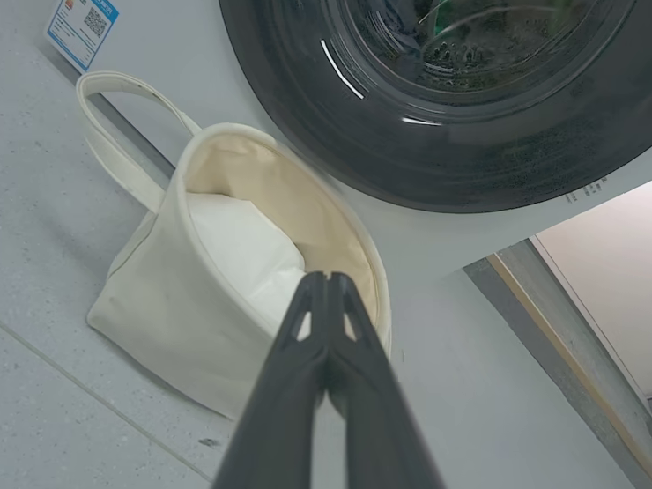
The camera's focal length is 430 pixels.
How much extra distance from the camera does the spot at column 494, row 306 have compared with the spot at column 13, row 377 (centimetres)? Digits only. 96.1
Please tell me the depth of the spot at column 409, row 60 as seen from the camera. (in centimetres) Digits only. 48.0
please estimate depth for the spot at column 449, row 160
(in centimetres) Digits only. 48.2
